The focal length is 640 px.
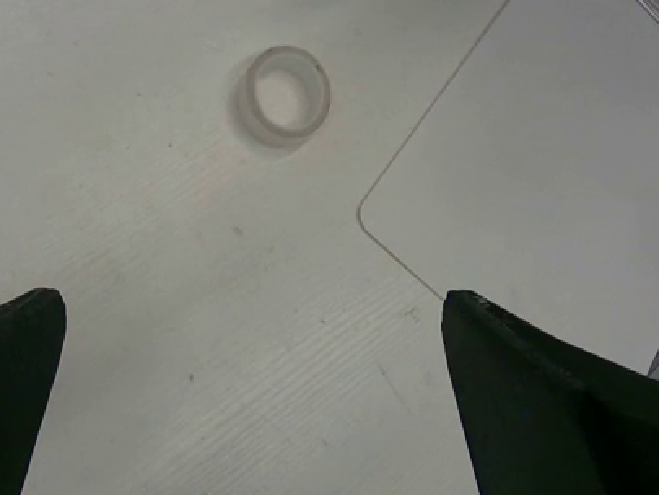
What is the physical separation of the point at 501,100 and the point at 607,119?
8.7 cm

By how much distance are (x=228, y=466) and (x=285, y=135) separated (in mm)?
175

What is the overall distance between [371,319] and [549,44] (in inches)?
9.02

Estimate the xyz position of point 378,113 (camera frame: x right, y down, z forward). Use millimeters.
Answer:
(28, -79, 374)

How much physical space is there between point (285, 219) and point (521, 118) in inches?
6.97

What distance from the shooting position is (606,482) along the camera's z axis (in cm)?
8.1

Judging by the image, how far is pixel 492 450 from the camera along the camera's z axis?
12.1cm

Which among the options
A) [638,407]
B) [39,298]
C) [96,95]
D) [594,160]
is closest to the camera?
[638,407]

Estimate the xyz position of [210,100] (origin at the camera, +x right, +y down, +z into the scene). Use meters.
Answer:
(-0.064, -0.079, 0.335)

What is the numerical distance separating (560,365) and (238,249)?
0.246 metres

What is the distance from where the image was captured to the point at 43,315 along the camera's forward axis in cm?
13.3

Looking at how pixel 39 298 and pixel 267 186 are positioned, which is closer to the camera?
pixel 39 298

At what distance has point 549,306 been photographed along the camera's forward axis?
1.323 feet

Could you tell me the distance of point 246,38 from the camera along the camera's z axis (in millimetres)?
349

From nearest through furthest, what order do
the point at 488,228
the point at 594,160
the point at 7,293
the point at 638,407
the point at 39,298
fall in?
1. the point at 638,407
2. the point at 39,298
3. the point at 7,293
4. the point at 488,228
5. the point at 594,160

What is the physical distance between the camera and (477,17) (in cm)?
41.4

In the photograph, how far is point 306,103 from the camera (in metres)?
0.357

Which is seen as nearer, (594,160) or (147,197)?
(147,197)

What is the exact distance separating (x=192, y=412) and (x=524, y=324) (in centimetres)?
22.4

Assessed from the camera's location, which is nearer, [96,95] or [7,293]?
[7,293]

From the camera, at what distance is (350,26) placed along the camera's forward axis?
14.80 inches

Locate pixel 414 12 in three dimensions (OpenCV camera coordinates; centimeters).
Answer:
(5.2, -14.6, 39.5)

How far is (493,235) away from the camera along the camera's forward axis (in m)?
0.394
